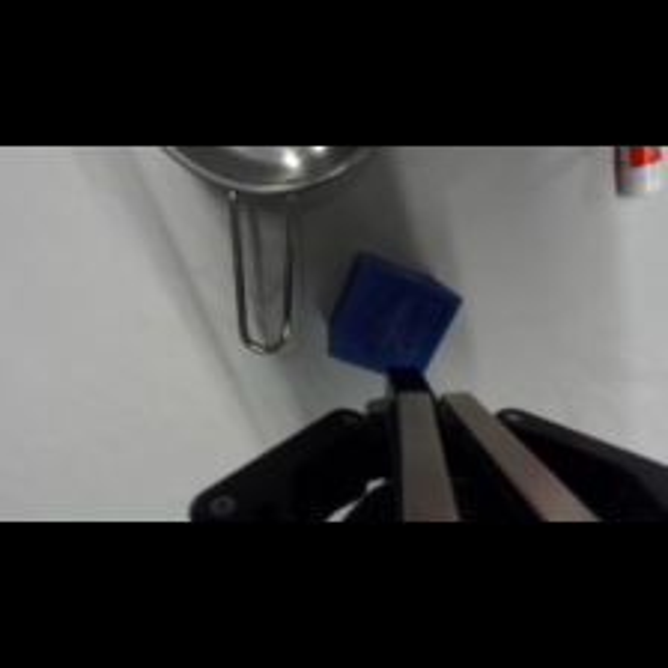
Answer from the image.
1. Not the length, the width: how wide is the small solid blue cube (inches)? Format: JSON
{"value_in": 2.2}
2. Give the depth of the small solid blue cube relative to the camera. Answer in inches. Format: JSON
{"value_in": 7.7}
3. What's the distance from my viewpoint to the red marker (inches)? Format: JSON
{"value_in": 8.1}
